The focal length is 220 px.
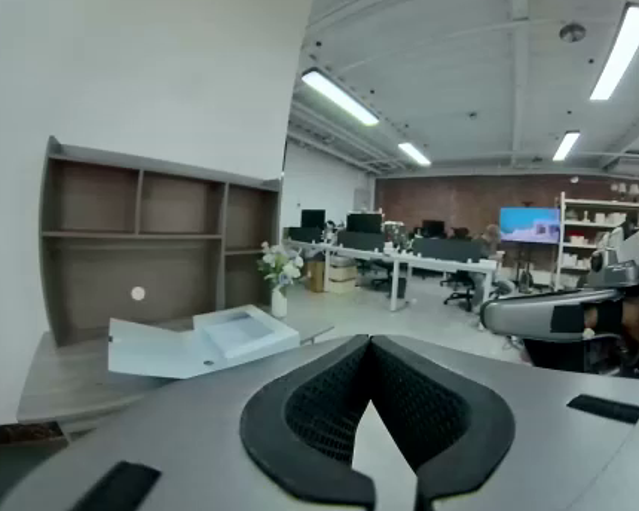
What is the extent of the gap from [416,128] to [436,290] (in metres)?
3.018

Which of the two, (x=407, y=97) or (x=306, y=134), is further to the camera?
(x=306, y=134)

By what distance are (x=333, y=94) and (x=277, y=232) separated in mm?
1844

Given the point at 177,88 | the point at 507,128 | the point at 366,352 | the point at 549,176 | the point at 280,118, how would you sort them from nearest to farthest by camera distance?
the point at 366,352, the point at 177,88, the point at 280,118, the point at 507,128, the point at 549,176

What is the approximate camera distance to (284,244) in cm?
457.8

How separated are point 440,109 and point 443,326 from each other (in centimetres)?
303.0

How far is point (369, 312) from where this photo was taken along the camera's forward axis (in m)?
3.018

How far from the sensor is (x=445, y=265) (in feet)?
7.757

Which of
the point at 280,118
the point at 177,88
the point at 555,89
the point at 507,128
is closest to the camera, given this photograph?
the point at 177,88

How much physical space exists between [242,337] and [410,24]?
2.503 m

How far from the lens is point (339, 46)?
5.587ft

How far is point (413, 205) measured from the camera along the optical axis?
16.788 ft

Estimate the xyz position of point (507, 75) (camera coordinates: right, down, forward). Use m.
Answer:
(1.979, -1.960, 1.422)

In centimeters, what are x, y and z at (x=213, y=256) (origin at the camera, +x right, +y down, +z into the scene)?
(-45.7, 1.0, 95.7)

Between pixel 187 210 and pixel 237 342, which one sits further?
pixel 187 210

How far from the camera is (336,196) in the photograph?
17.710 feet

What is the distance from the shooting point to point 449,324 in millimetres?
2448

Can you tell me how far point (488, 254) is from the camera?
99.76 inches

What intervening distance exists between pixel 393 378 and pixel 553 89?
3.526 m

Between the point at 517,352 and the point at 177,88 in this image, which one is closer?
the point at 177,88

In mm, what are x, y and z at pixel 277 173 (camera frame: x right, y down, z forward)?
(-237, -435, 1162)

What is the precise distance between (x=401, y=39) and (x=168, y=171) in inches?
88.31

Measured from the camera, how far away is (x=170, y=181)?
31.96 inches
